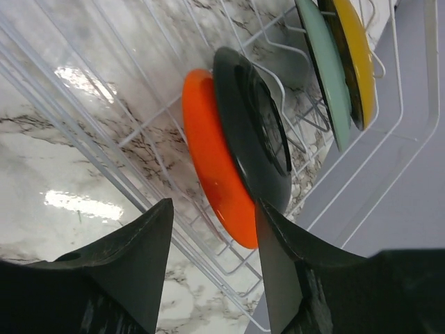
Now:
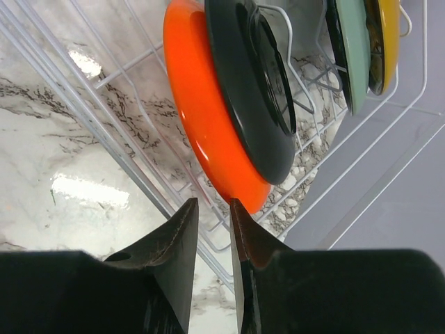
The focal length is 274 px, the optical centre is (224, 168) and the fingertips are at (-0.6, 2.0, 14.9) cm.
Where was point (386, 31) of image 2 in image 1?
[361, 81]
